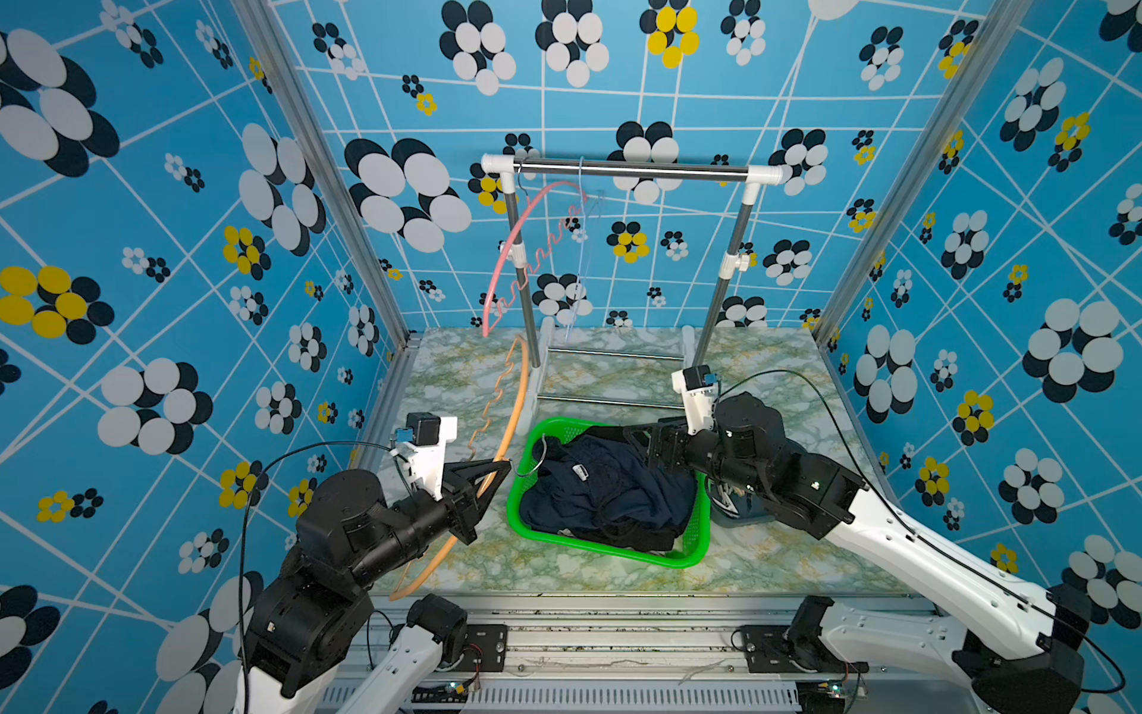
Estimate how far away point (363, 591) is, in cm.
40.5
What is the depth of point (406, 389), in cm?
112.2
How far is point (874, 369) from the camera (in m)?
1.055
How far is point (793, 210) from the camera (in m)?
0.971
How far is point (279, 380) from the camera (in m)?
0.788
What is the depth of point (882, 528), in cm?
44.8
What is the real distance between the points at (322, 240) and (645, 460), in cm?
81.0
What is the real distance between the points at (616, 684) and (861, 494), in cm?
52.2
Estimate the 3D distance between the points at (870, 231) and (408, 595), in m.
1.159
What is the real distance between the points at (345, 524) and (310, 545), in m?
0.039
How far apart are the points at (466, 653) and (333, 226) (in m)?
0.891
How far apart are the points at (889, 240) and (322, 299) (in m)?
1.244
